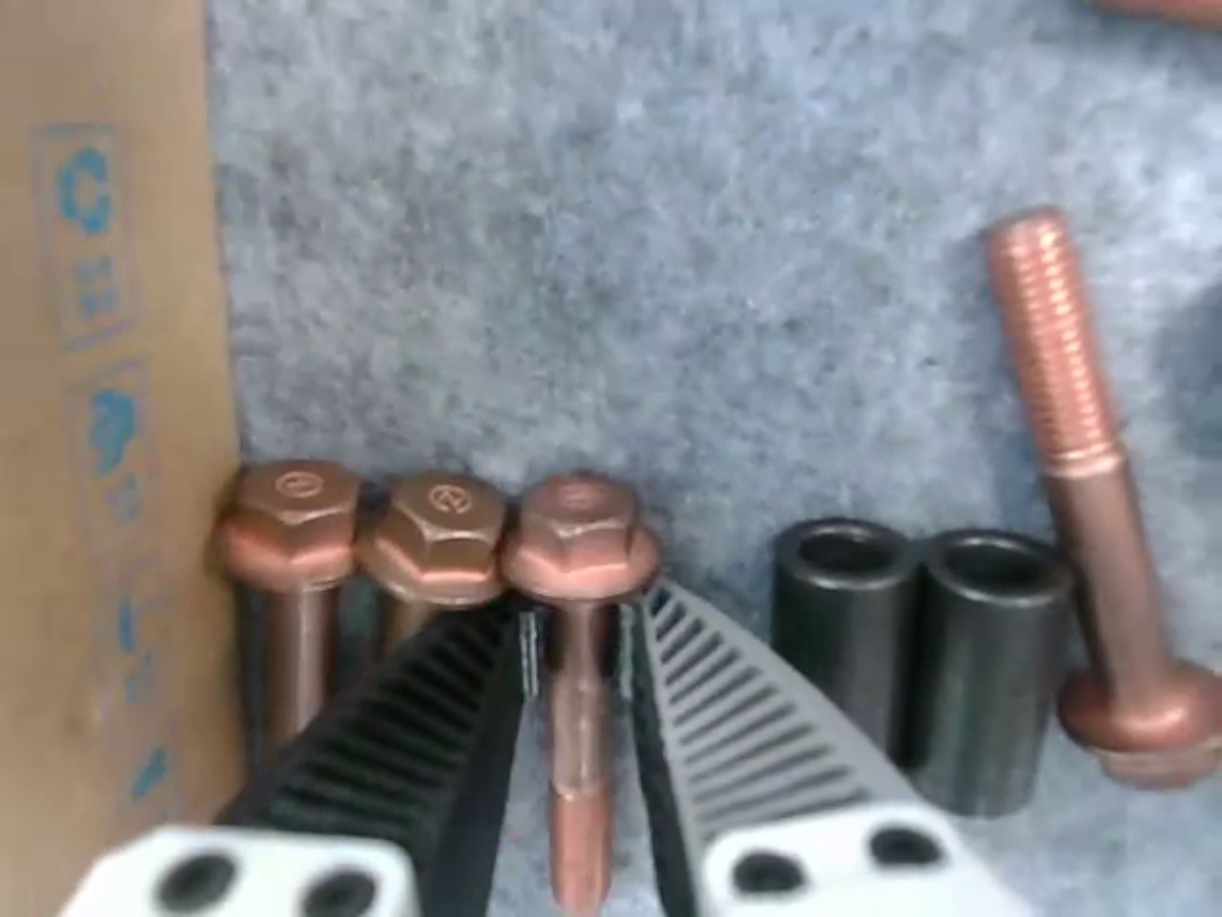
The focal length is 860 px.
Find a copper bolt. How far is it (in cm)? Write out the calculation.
Position in the image: (1142, 707)
Opposite edges: (987, 244), (1169, 785)
Apparent size = √((1169 − 987)² + (785 − 244)²) = 571 px
True size ≈ 7.2 cm
Depth = focal length × true size / apparent size = 860 × 7.2 / 571 = 10.8 cm
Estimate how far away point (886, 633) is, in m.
0.105
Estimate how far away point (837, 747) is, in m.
0.088
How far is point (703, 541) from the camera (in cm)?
11.8
